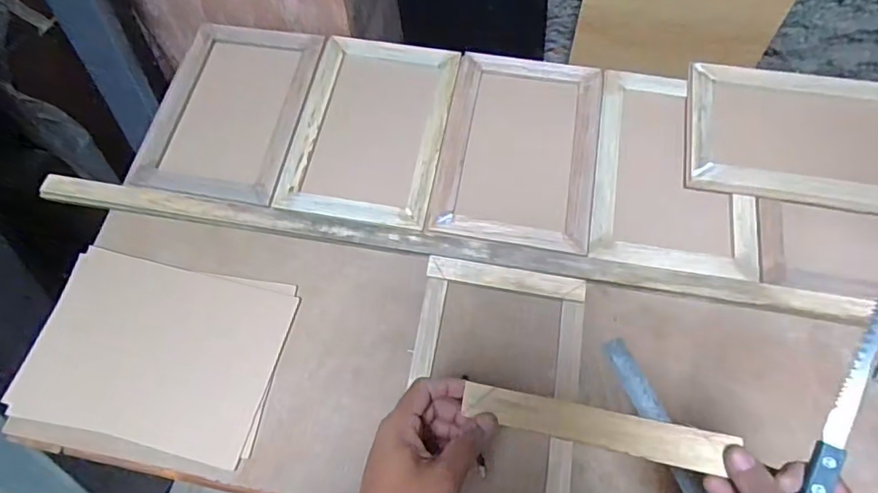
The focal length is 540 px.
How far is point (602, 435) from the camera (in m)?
0.415
